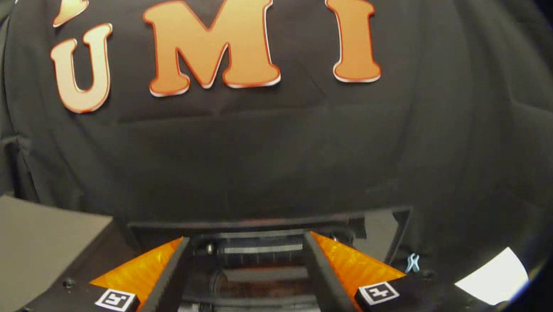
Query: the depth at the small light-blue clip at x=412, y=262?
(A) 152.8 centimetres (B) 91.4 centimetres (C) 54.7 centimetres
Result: (B)
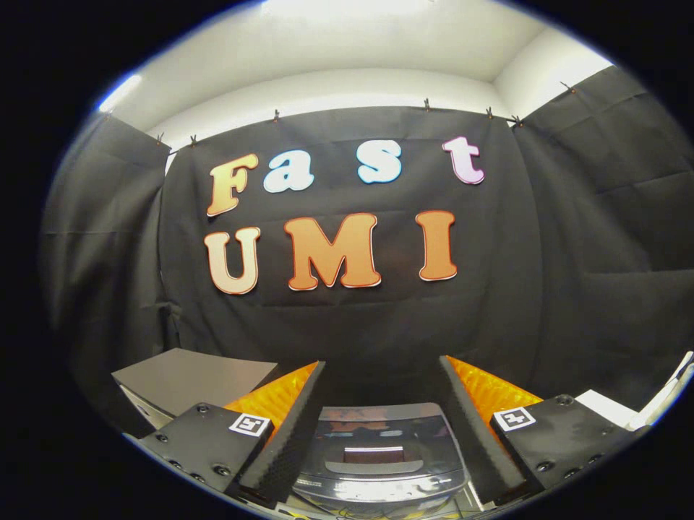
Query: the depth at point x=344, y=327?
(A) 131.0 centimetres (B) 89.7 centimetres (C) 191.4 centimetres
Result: (B)
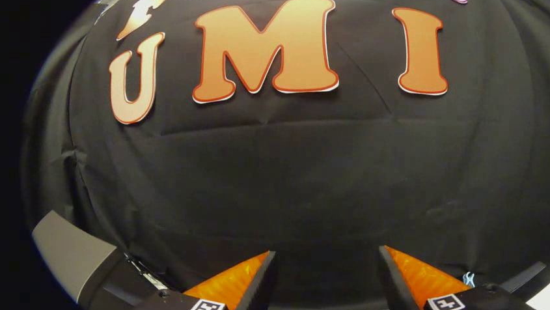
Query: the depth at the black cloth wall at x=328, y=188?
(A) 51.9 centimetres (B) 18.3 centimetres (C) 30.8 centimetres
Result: (A)
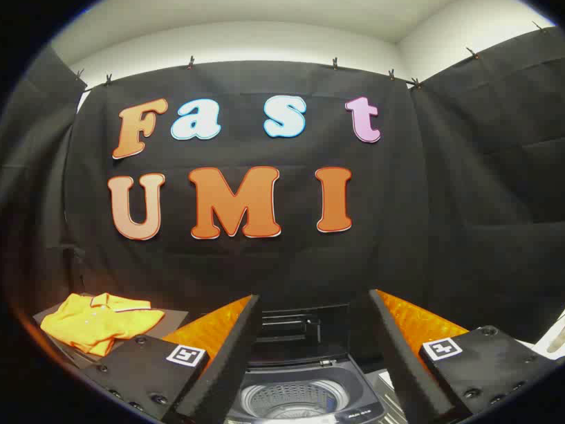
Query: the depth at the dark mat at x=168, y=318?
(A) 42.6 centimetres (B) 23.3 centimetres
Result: (A)
